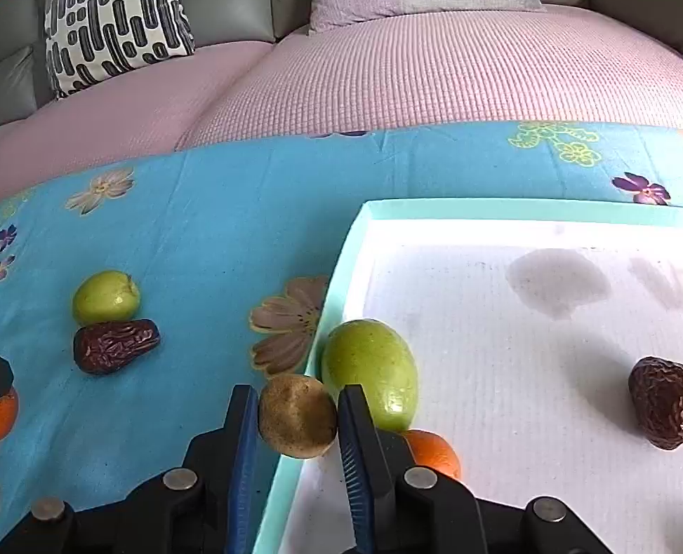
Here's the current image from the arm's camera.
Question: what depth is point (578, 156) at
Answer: 290 millimetres

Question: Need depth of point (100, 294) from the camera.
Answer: 243 millimetres

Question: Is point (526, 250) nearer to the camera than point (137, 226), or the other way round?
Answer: Point (526, 250)

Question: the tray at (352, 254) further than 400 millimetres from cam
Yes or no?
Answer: No

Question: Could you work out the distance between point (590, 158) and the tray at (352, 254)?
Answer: 216 millimetres

